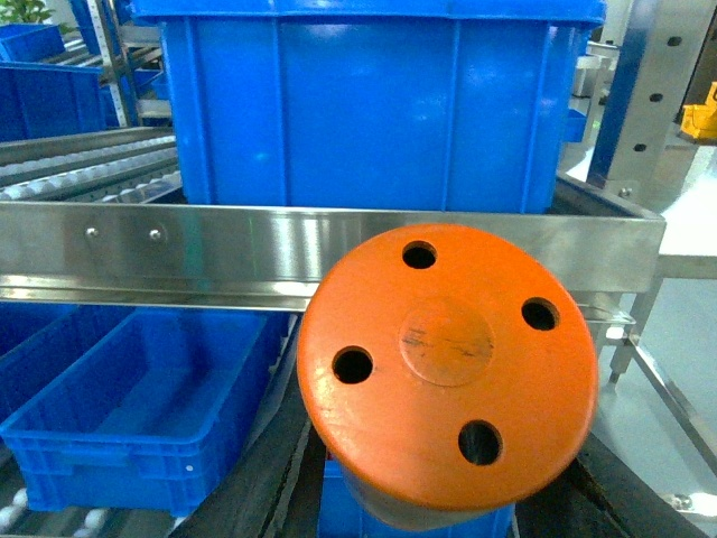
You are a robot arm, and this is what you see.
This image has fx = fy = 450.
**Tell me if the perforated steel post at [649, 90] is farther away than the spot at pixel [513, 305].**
yep

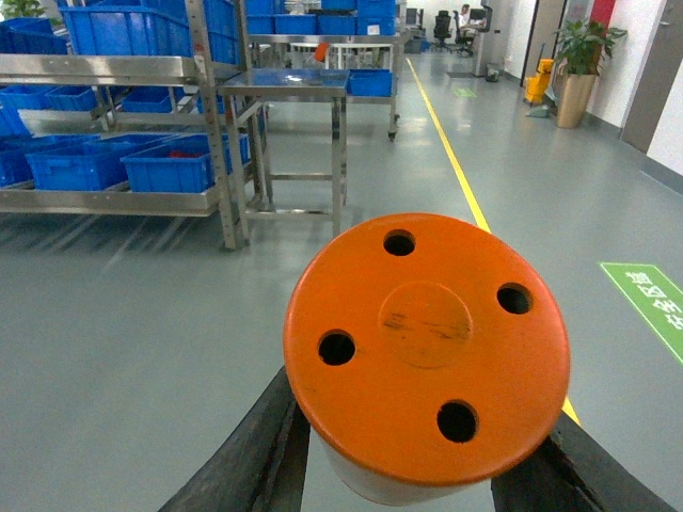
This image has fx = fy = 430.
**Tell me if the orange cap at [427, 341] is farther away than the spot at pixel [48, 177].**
nope

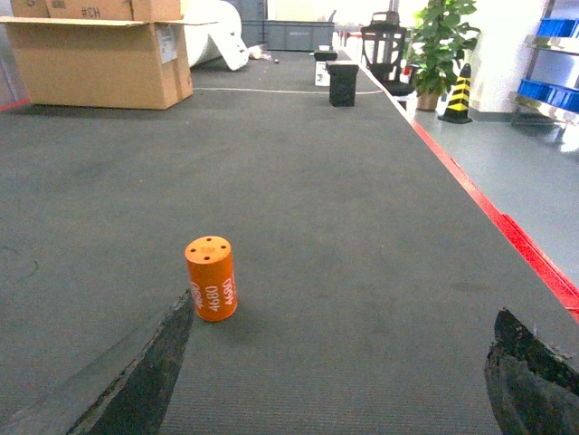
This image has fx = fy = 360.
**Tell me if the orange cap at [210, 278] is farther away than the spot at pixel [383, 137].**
nope

